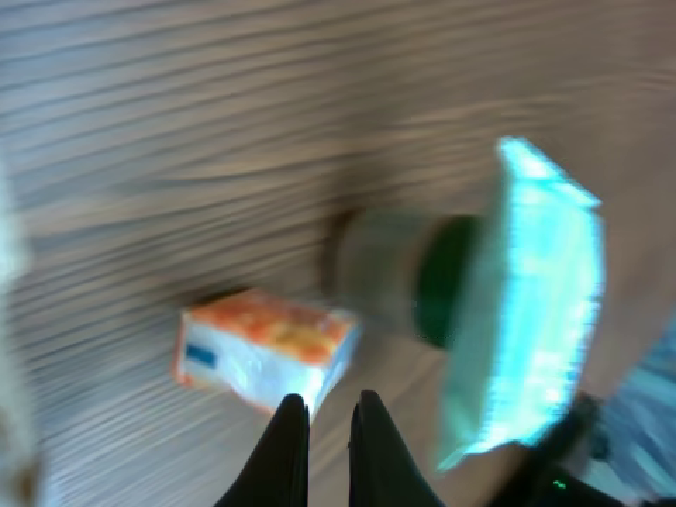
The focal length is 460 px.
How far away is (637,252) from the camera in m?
0.599

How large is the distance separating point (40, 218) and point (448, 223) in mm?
164

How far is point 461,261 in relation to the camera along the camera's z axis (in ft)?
0.637

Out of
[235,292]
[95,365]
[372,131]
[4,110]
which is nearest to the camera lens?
[4,110]

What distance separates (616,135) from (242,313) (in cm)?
47.3

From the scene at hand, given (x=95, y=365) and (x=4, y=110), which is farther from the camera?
(x=95, y=365)

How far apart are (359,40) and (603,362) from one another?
0.540 metres

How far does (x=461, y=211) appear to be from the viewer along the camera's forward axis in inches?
12.80

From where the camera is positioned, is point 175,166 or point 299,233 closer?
point 175,166

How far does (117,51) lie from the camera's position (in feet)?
0.537

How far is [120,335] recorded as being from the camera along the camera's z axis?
18.2 centimetres

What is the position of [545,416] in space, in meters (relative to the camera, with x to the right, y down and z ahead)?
(0.092, 0.072, 0.204)

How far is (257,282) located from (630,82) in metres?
0.479

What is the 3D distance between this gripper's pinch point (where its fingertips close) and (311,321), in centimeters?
8.0

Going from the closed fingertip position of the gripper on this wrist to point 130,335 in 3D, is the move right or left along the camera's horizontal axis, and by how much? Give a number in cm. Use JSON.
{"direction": "left", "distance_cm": 8.1}

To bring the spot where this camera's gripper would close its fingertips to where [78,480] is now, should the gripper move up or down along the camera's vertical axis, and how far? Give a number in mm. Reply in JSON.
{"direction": "down", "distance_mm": 58}

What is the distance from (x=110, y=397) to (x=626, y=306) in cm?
63.4

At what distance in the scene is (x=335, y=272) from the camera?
24.3 cm

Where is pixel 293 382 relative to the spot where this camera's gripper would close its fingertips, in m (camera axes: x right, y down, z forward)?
(-0.011, 0.010, 0.059)

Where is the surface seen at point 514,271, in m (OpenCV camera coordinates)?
(0.066, 0.007, 0.172)

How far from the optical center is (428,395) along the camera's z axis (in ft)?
1.110

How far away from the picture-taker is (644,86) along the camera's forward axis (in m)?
0.518

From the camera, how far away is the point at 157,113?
0.177 meters

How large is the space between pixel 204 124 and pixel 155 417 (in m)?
0.129

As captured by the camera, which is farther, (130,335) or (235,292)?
(235,292)

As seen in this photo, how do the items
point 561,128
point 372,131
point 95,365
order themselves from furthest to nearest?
1. point 561,128
2. point 372,131
3. point 95,365

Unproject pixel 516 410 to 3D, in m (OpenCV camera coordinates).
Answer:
(0.072, 0.064, 0.188)
